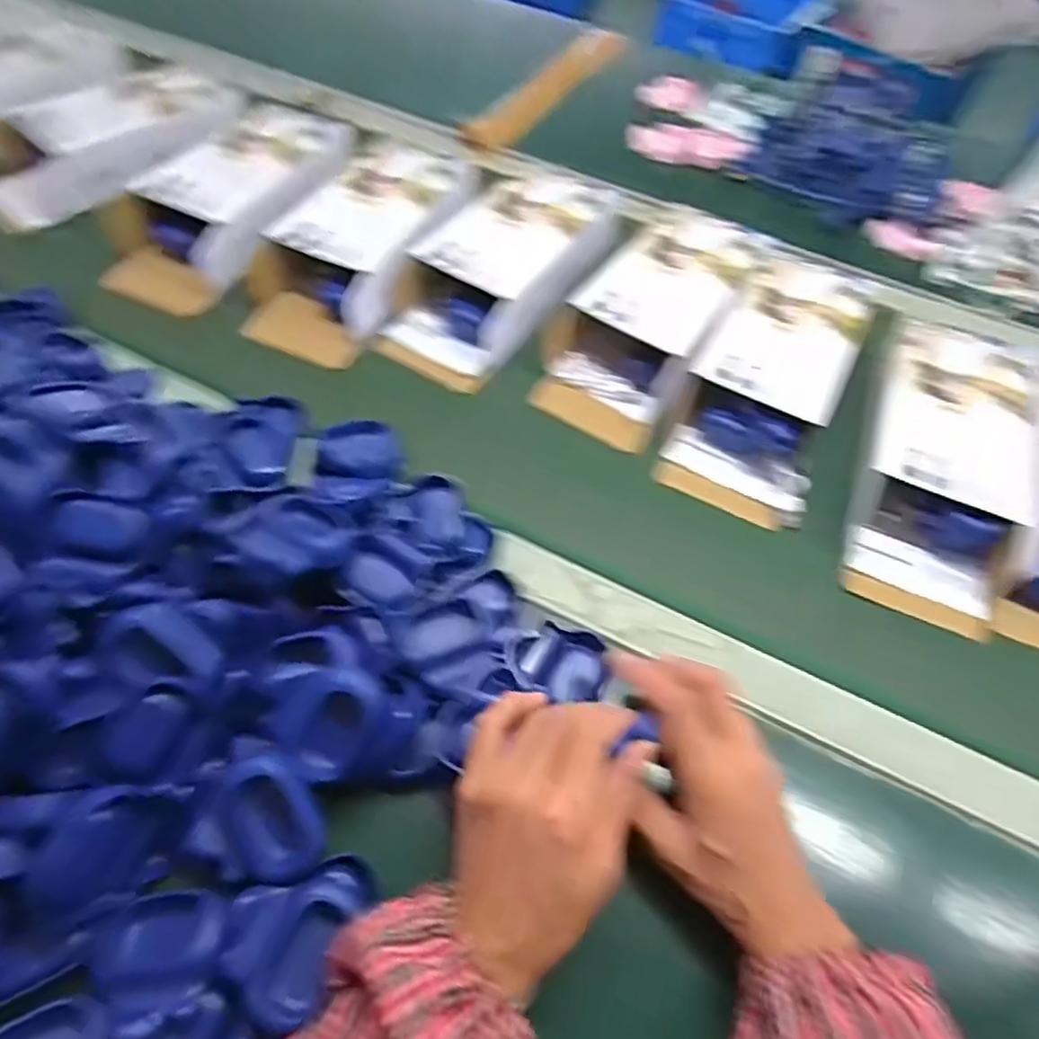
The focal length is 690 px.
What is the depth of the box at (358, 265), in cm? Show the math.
Edges: (412, 147), (272, 348)
True size ≈ 21.0 cm
Apparent size = √((412 - 272)² + (348 - 147)²) = 245 px
Depth = focal length · true size / apparent size = 690 · 21.0 / 245 = 59.1 cm
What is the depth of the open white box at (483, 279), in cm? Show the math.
Edges: (580, 176), (403, 365)
True size ≈ 22.3 cm
Apparent size = √((580 - 403)² + (365 - 176)²) = 259 px
Depth = focal length · true size / apparent size = 690 · 22.3 / 259 = 59.4 cm
